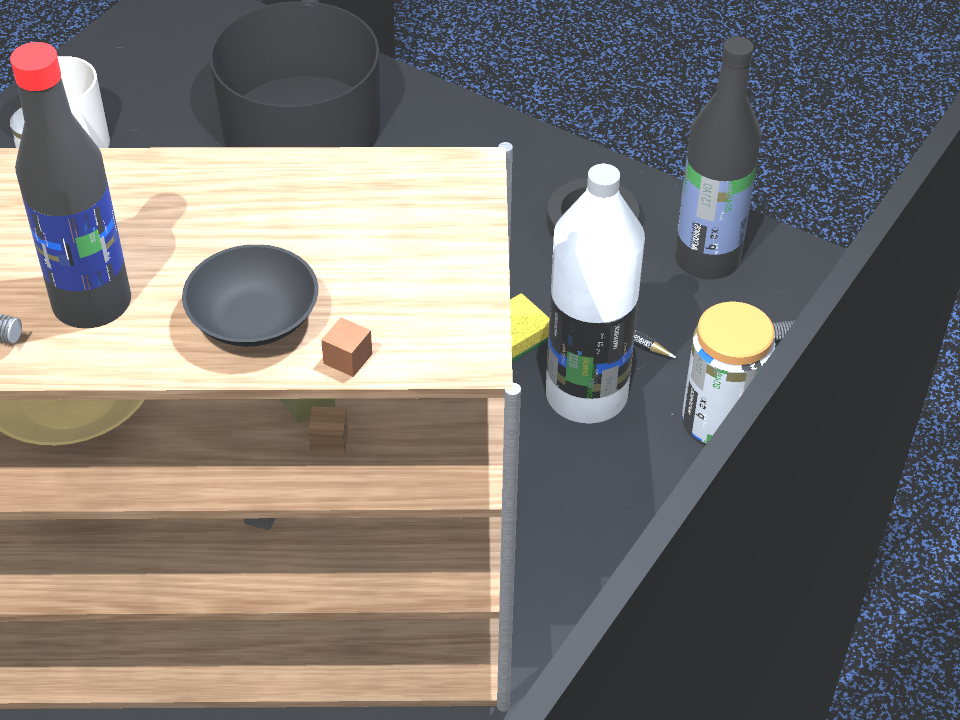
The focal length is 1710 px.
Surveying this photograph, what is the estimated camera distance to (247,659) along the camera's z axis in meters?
1.592

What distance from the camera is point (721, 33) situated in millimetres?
3762

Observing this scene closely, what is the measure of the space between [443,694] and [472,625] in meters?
0.079

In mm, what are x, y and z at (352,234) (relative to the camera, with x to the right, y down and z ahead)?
(-100, -99, 1344)

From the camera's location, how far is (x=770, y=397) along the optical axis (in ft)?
4.309

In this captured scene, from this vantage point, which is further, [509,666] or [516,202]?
[516,202]

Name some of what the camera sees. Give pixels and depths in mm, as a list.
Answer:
- pot (297, 72): 2165 mm

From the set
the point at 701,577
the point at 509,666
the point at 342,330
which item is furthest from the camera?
the point at 509,666

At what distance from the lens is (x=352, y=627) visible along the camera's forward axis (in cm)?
161.6

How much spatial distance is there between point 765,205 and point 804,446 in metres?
1.934

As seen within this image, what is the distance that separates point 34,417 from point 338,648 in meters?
0.379

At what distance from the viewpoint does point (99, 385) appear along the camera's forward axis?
1.239 m

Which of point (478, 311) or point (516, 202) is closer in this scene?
point (478, 311)

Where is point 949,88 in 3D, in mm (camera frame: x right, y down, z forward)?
(1000, -578, 3640)

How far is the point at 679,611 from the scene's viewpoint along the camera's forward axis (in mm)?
1354

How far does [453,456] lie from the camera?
1382 millimetres

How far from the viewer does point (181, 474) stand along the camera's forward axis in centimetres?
136.9

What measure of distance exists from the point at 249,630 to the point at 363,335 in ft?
1.585
